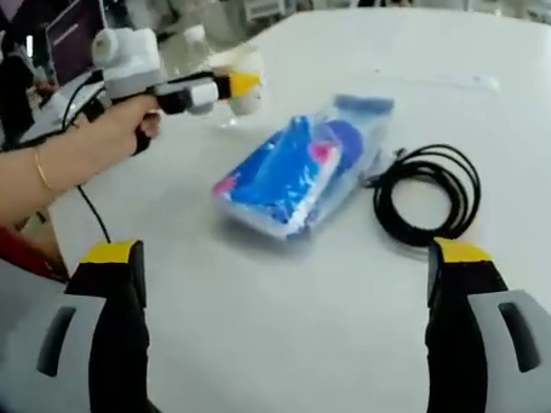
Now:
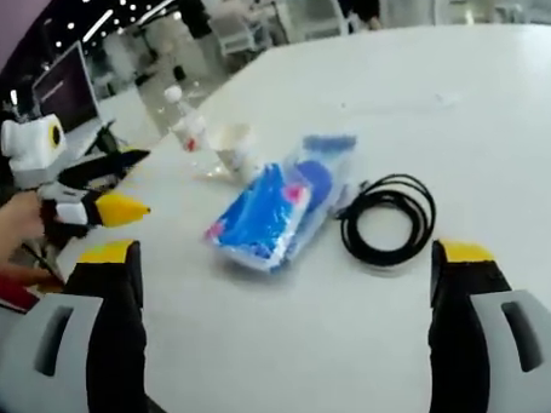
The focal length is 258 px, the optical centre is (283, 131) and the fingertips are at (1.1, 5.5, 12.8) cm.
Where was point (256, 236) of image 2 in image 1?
[273, 197]
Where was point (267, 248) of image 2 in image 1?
[285, 212]
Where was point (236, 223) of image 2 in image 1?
[252, 179]
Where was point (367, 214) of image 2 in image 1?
[402, 186]
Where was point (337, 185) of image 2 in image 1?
[370, 150]
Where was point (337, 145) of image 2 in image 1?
[372, 107]
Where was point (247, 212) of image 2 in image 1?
[266, 168]
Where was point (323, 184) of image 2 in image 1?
[354, 148]
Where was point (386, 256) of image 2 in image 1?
[423, 234]
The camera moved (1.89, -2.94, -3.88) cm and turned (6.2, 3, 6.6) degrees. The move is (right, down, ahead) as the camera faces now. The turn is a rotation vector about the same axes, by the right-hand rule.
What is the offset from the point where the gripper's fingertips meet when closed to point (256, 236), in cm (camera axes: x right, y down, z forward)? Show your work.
Same point in image 1: (273, 197)
Lens distortion: too large to triangulate
Estimated depth ≈ 26.9 cm
Right of the camera ≈ -3.1 cm
Down from the camera ≈ 11.7 cm
Offset = (right, down, depth) − fingertips = (-3.1, 11.7, 26.9) − (1.1, 5.5, 12.8) = (-4.2, 6.2, 14.1) cm
Between the fingers? no
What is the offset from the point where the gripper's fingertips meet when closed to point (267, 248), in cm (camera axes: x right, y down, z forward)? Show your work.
Same point in image 1: (285, 212)
Lens distortion: too large to triangulate
Estimated depth ≈ 25.9 cm
Right of the camera ≈ -1.8 cm
Down from the camera ≈ 12.7 cm
Offset = (right, down, depth) − fingertips = (-1.8, 12.7, 25.9) − (1.1, 5.5, 12.8) = (-2.9, 7.2, 13.1) cm
Between the fingers? no
